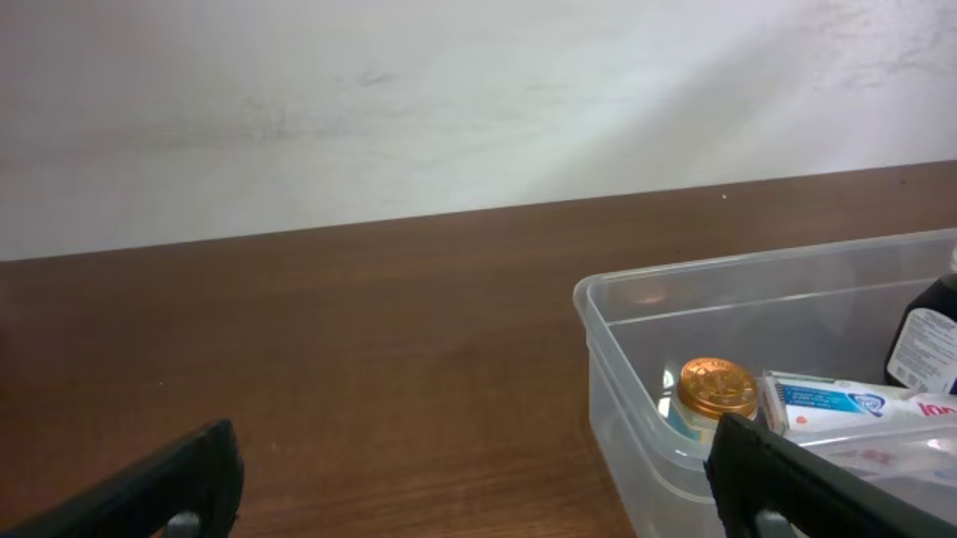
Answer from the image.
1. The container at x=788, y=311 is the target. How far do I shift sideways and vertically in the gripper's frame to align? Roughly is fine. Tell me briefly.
It's 20 cm right and 9 cm down.
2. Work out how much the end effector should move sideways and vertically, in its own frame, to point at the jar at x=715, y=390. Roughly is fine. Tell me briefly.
Move the gripper 13 cm right and 10 cm down.
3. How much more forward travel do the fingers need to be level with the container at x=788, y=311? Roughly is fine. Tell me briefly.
I'd say 20 cm.
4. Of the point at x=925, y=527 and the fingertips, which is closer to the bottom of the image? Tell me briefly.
The point at x=925, y=527 is closer to the bottom edge than the fingertips.
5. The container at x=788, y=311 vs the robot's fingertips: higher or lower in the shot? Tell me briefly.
In the shot, the container at x=788, y=311 appears higher than the robot's fingertips.
